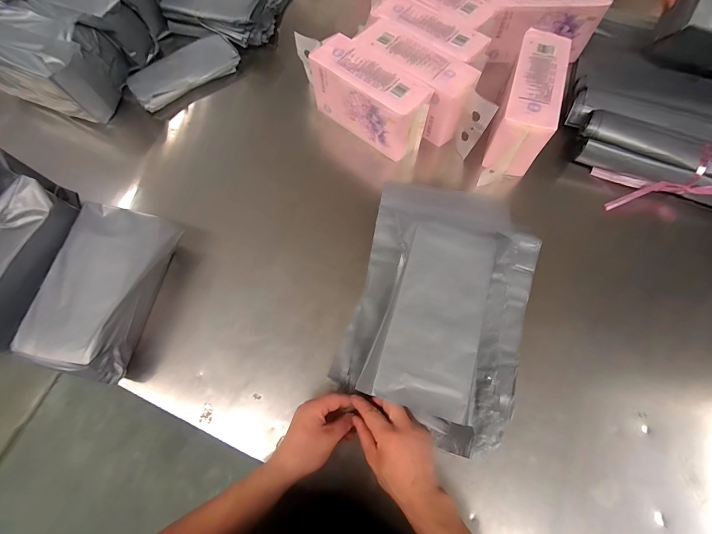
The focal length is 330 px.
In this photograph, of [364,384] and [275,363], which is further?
[275,363]

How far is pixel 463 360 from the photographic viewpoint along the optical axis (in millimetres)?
462

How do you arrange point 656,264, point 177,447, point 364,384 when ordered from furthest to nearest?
point 177,447
point 656,264
point 364,384

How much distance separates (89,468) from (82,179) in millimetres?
1092

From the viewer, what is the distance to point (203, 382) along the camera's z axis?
1.824ft

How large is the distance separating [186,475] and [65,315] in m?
1.122

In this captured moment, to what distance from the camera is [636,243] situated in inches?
35.30

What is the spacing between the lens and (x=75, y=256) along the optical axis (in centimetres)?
53.3

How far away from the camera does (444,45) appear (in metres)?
0.657

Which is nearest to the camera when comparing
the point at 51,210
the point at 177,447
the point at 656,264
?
the point at 51,210

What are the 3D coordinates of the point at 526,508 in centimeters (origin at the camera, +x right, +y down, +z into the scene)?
(24.5, 34.8, 48.0)

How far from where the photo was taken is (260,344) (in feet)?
1.890

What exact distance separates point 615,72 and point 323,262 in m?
0.963

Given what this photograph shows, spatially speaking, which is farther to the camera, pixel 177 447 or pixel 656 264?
pixel 177 447

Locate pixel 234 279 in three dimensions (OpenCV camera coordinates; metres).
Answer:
(-0.229, 0.023, 0.626)

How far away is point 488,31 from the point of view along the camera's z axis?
0.678 meters

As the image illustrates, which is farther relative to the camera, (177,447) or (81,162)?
(177,447)

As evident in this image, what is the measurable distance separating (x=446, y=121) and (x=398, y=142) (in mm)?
108

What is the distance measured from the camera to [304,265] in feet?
2.109

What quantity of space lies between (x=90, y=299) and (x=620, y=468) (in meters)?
0.852

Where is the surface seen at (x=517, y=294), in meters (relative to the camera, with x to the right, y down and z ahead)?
(0.277, 0.046, 0.571)

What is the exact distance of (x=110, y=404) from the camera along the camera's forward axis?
4.383 ft

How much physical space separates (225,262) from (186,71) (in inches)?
19.22
